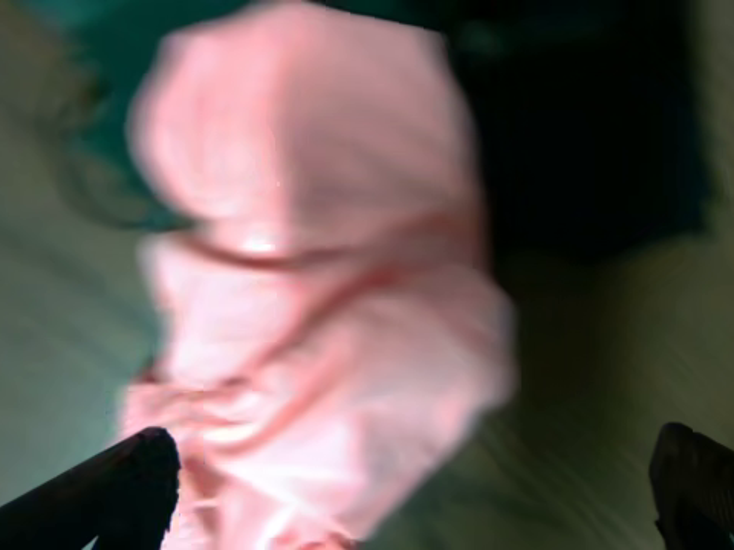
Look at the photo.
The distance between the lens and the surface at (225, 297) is 0.182 m.
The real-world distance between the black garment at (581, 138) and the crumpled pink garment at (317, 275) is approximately 0.147 m.
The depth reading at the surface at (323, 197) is 0.183 m.
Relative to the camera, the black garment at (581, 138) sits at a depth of 0.232 m.
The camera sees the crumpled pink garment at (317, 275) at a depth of 0.183 m.
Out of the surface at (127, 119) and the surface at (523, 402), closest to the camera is the surface at (127, 119).
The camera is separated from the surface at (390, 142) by 0.186 m.
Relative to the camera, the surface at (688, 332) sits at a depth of 0.255 m.
